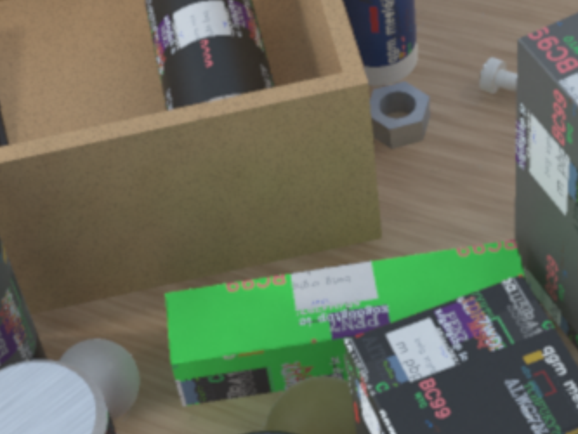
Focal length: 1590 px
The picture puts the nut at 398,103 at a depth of 91.1 cm.
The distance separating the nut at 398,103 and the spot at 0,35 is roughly 25.8 cm.
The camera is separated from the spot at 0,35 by 98.9 cm.
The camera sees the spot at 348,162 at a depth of 80.8 cm.
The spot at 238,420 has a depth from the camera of 79.6 cm.
